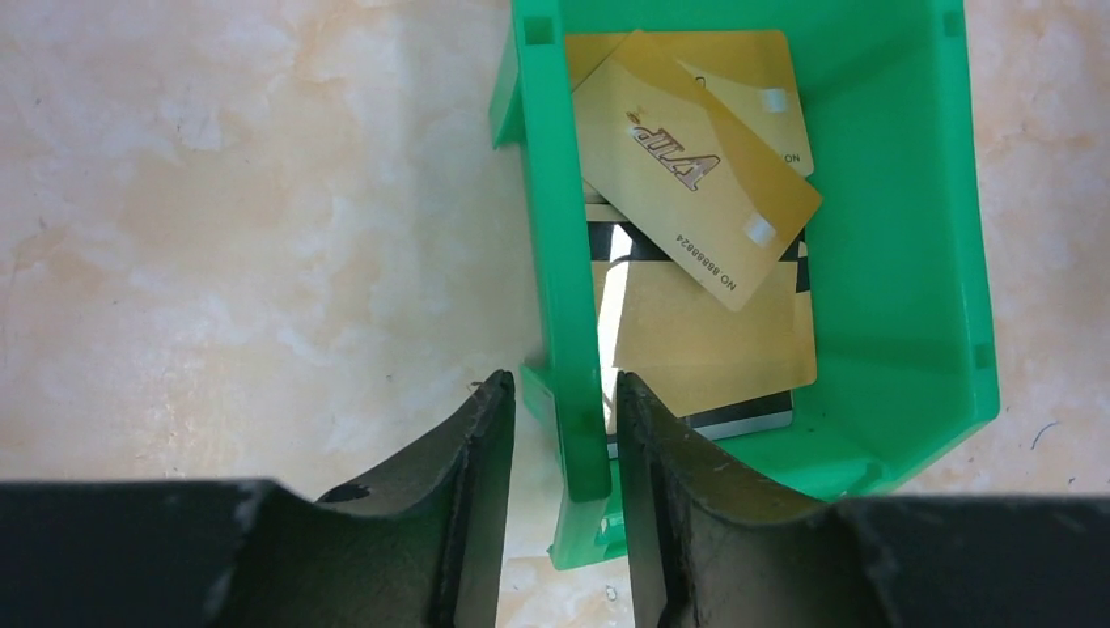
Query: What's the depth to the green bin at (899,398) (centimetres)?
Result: Roughly 17.2 centimetres.
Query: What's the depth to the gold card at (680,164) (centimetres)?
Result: Roughly 18.1 centimetres.
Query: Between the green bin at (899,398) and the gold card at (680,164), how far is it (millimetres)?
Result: Roughly 99 millimetres.
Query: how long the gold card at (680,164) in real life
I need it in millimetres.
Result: Roughly 84 millimetres.
